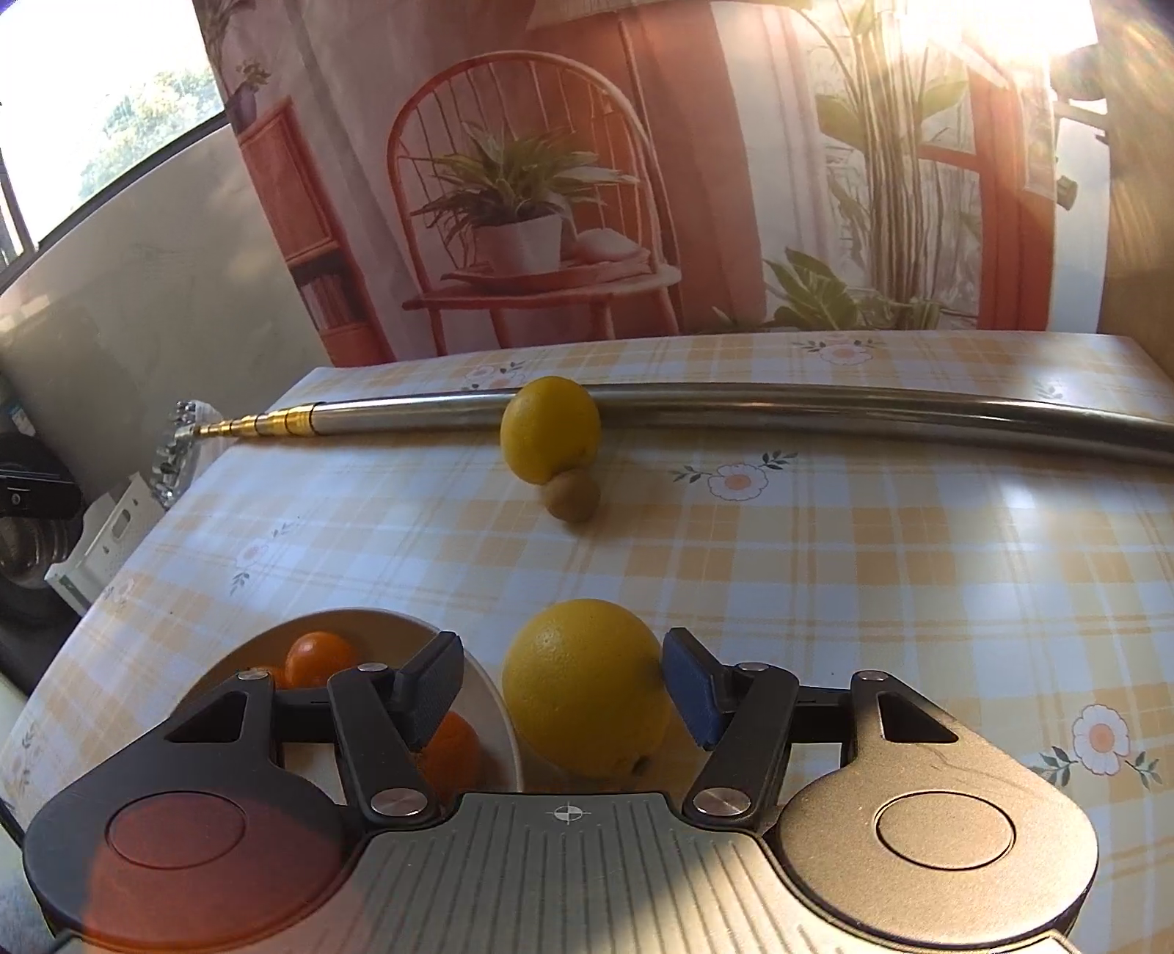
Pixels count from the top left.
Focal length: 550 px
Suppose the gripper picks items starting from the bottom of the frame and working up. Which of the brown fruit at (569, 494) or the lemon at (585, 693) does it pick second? the brown fruit
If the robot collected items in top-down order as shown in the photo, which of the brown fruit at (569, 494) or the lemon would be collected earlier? the brown fruit
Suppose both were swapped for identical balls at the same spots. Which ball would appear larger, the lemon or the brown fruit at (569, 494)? the lemon
